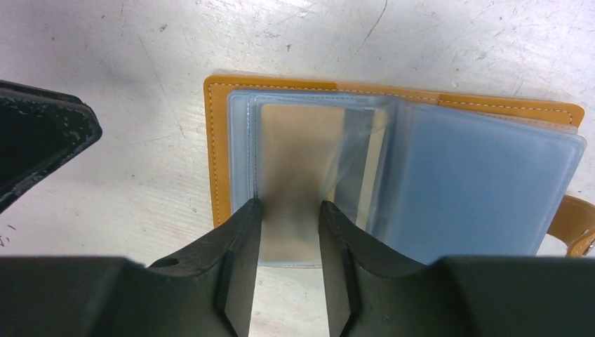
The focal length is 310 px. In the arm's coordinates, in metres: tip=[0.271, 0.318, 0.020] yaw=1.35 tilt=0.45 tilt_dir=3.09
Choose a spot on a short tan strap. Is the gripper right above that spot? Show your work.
Short tan strap: at (573, 224)
Spot straight below the gripper: (288, 205)
Error right in the image ≈ 0.117 m
Error up in the image ≈ 0.008 m (as if seen from straight overhead; perspective puts the point's pixel below the landing spot)
Image right, in the arm's axes = (cos(yaw), sin(yaw)) = (cos(1.35), sin(1.35)) = (0.219, 0.976)
Image up, in the arm's axes = (-sin(yaw), cos(yaw)) = (-0.976, 0.219)
Move = error right · image right + error up · image up = 0.117 · (0.219, 0.976) + 0.008 · (-0.976, 0.219) = (0.018, 0.116) m
Goal = tip + move = (0.271, 0.318) + (0.018, 0.116) = (0.289, 0.434) m
Length of the move = √(0.018² + 0.116²) = 0.117 m
Lined up (within 0.02 m)? 0.117 ≥ 0.02, so no
